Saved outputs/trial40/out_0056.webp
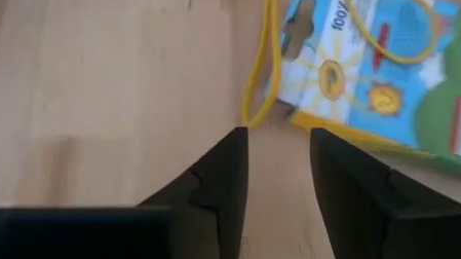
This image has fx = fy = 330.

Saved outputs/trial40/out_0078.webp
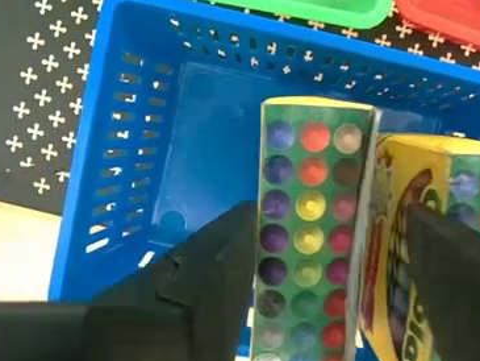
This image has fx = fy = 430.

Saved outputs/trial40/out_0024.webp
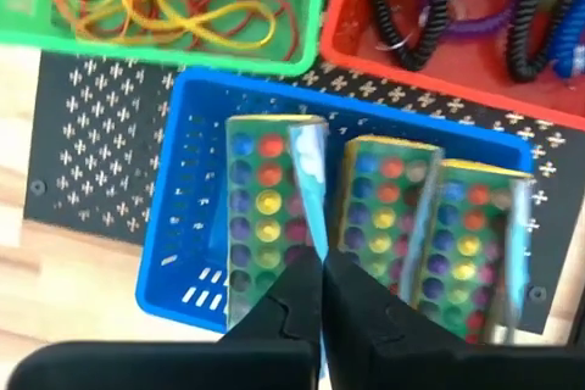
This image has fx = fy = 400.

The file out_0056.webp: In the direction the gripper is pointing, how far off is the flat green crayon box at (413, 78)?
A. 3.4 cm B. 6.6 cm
A.
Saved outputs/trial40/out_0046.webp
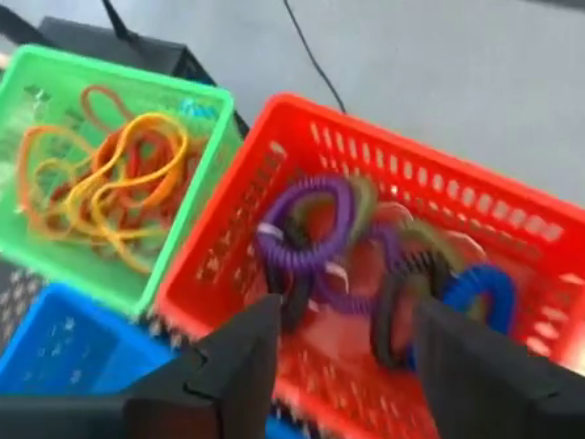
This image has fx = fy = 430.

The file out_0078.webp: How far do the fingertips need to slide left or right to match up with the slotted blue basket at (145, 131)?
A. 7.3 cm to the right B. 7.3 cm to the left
B.
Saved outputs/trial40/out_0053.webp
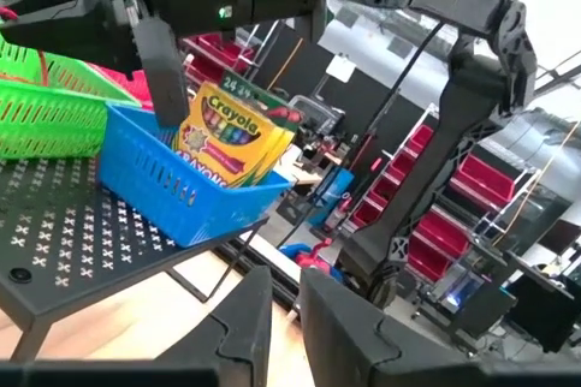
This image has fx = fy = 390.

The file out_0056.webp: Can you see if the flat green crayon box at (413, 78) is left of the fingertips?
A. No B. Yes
A.
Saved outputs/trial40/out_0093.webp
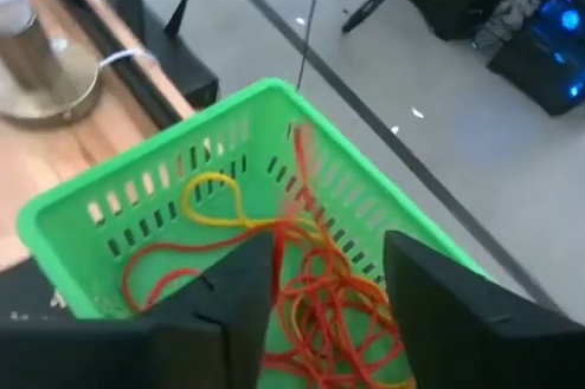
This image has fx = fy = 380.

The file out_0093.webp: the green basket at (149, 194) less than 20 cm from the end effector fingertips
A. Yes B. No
A.
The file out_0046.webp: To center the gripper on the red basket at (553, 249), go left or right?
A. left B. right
B.
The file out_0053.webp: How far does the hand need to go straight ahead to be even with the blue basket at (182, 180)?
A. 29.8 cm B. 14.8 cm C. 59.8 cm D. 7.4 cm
B.
